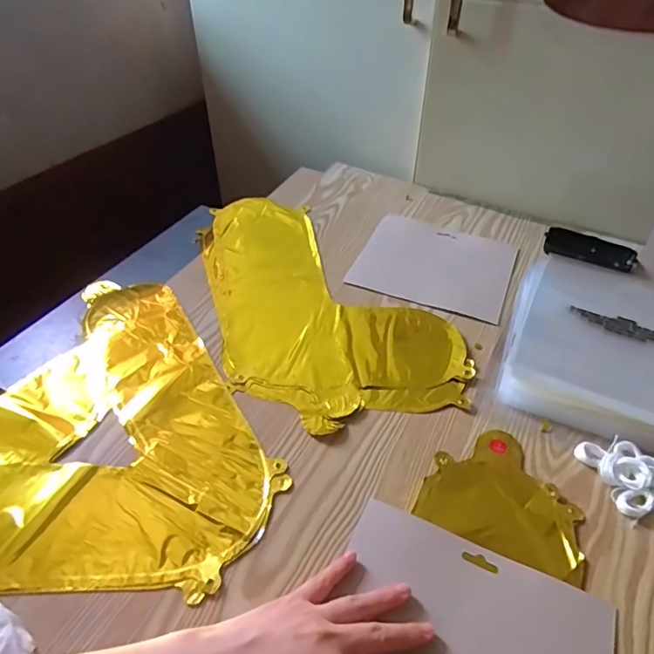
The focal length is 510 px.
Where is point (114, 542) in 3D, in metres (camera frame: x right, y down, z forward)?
(-0.168, 0.171, 0.402)

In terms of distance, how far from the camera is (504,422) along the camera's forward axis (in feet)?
1.615

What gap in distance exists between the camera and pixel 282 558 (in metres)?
0.397

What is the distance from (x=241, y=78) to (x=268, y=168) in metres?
0.196

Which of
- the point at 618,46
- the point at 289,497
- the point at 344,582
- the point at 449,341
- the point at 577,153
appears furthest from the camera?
the point at 577,153

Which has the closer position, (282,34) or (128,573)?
(128,573)

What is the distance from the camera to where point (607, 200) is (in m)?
0.724

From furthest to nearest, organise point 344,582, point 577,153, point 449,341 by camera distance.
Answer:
point 577,153 > point 449,341 > point 344,582

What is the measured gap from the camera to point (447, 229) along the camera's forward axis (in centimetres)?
74.1

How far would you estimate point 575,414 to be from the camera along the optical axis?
1.641 ft

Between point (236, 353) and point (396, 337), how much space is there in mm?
179

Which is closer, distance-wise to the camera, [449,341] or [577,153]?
[449,341]

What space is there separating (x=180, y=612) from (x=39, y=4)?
1080 mm

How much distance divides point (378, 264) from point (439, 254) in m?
0.089

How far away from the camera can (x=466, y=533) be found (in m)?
0.413

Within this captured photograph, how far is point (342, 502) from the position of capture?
0.431 m

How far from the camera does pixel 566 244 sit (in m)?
0.687

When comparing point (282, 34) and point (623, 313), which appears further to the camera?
point (282, 34)

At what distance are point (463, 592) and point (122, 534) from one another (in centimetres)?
26.8

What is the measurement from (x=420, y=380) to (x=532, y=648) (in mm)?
248

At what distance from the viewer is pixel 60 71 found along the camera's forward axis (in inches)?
40.80

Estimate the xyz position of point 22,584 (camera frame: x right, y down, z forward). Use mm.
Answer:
(-232, 197, 388)

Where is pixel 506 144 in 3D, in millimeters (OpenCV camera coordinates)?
(263, -268, 745)
